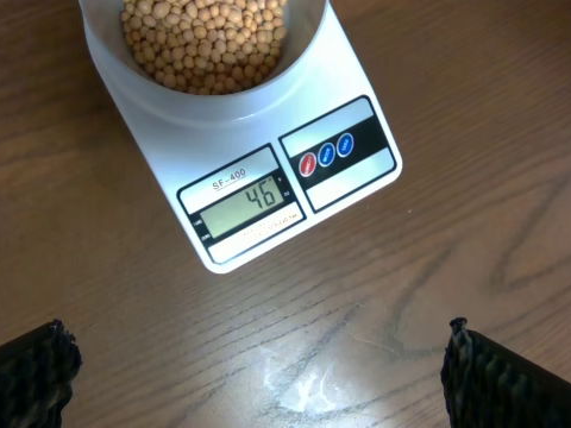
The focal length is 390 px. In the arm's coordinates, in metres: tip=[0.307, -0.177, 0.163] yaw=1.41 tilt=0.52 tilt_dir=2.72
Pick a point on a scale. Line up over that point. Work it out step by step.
Scale: pixel (269, 155)
Spot straight below the gripper: (225, 273)
Offset right in the picture ≈ 0.025 m
Offset up in the picture ≈ 0.078 m
Picture right, in the arm's axes = (cos(yaw), sin(yaw)) = (cos(1.41), sin(1.41)) = (0.160, 0.987)
Picture up, in the arm's axes = (-sin(yaw), cos(yaw)) = (-0.987, 0.160)
Move = offset right · picture right + offset up · picture up = 0.025 · (0.160, 0.987) + 0.078 · (-0.987, 0.160) = (-0.073, 0.037) m
New position = tip + move = (0.307, -0.177) + (-0.073, 0.037) = (0.234, -0.140) m
Distance to move = √((-0.073)² + 0.037²) = 0.082 m
Lined up before moving (within 0.02 m)? 0.082 ≥ 0.02, so no
